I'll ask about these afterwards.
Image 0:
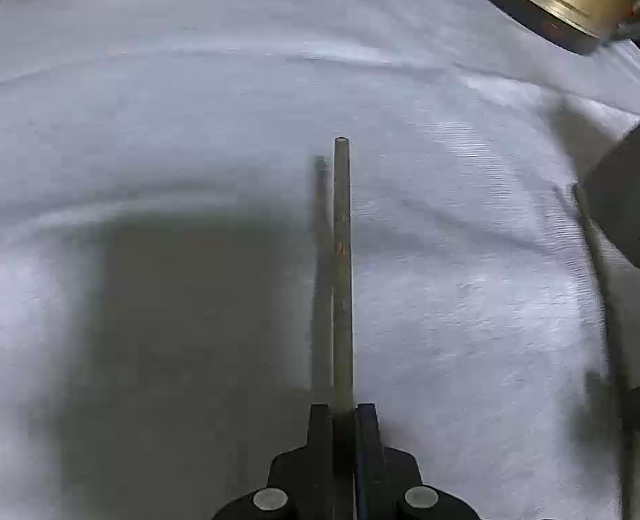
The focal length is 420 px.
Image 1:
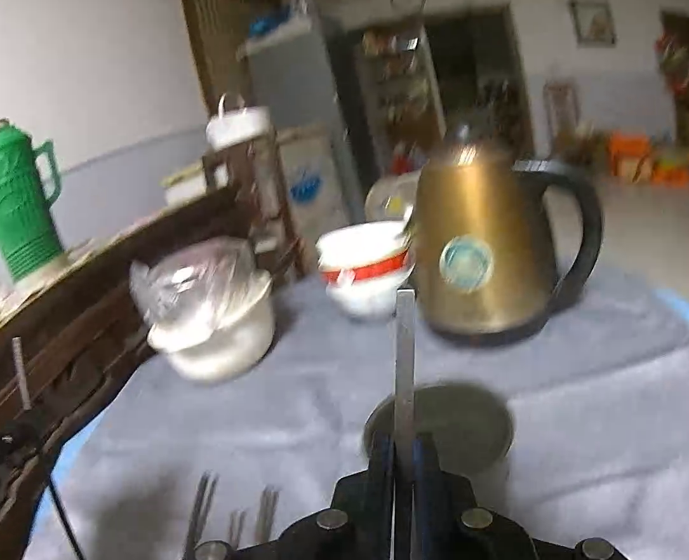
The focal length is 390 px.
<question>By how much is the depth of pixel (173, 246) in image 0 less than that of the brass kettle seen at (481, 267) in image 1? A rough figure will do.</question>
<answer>23cm</answer>
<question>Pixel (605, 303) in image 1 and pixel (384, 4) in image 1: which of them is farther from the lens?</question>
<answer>Pixel (384, 4) in image 1</answer>
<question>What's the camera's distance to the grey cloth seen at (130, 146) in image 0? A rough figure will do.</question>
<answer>About 14cm</answer>
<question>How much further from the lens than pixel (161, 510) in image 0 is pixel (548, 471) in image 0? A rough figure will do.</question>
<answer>About 2cm</answer>
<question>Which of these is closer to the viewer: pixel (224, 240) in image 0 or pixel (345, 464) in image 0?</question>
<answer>Pixel (345, 464) in image 0</answer>
